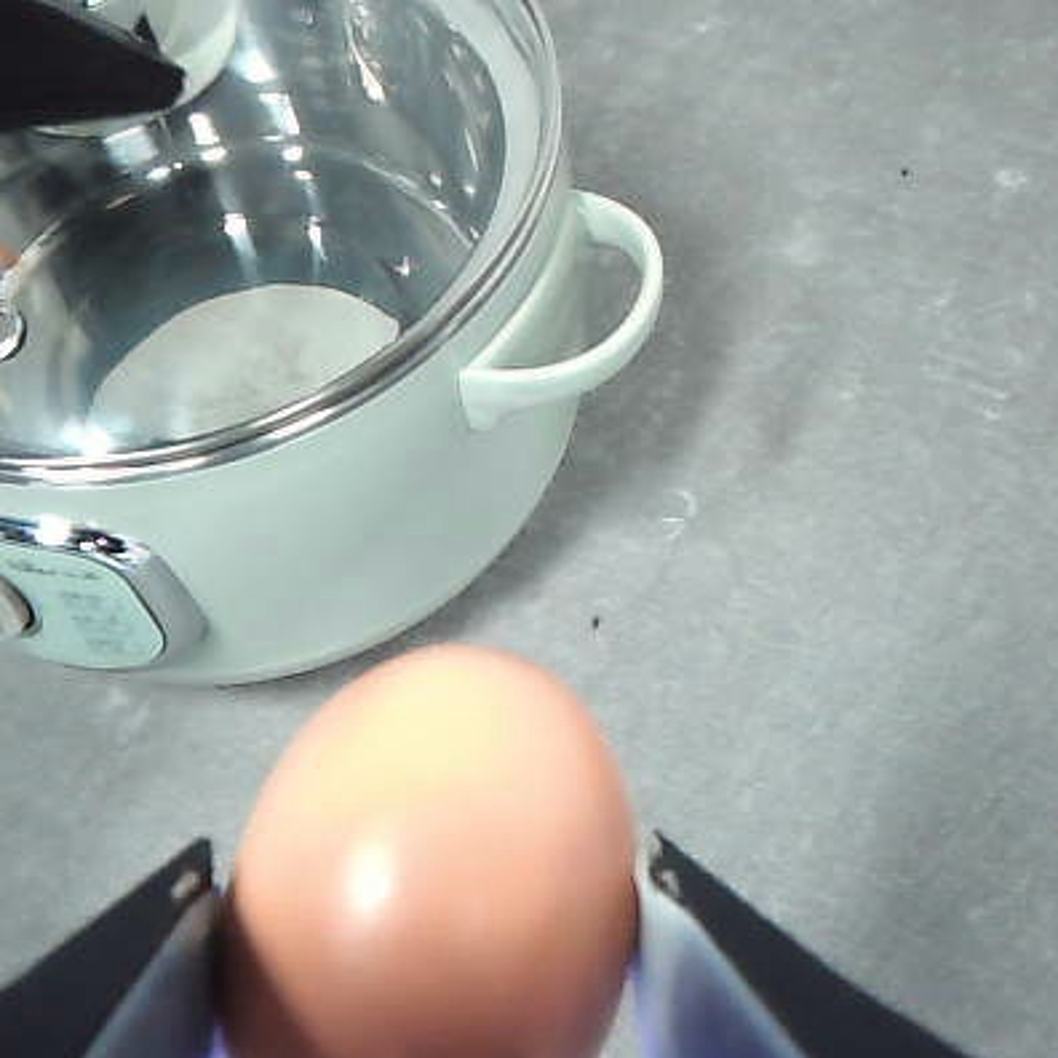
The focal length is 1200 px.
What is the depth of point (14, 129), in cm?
32.2
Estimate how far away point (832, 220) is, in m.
0.485
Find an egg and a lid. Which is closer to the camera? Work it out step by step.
Egg: at (434, 915), depth ≈ 10.5 cm
Lid: at (177, 287), depth ≈ 47.6 cm
Compare the depths: 10.5 < 47.6
Answer: egg
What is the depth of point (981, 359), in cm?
44.4
